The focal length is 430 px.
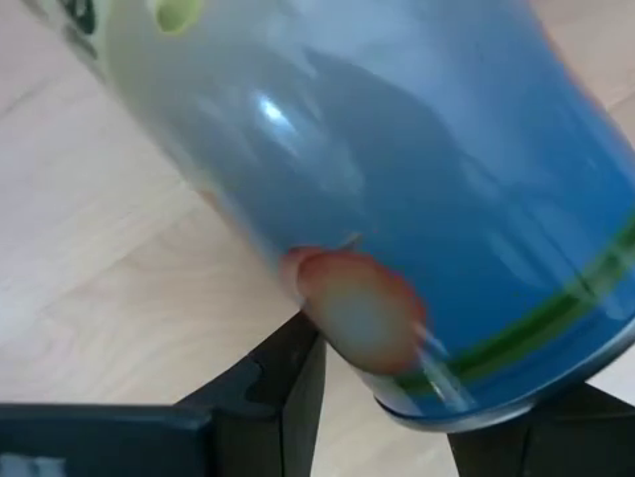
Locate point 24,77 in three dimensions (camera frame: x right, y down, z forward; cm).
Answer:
(-7.8, -4.3, 11.6)

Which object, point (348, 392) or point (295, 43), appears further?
point (348, 392)

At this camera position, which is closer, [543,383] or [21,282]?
[543,383]

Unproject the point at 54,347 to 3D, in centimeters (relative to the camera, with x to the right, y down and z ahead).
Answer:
(-7.1, 3.0, 11.8)

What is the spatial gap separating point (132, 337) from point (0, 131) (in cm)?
6.6

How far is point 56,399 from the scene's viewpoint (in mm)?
119

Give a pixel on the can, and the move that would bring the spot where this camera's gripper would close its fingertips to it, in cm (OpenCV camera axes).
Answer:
(410, 172), offset (-0.3, -2.9, -5.4)

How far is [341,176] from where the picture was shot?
56 millimetres

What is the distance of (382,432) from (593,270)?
94 millimetres

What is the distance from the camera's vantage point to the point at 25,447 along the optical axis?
3.7 centimetres

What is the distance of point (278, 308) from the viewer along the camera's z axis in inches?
4.93

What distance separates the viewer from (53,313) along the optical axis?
120 mm

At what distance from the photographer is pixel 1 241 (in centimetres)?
12.1

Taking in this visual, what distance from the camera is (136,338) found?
0.122 metres

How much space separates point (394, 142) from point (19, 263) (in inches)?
4.59

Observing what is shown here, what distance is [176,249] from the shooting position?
12.2 centimetres

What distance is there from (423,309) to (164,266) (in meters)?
0.086
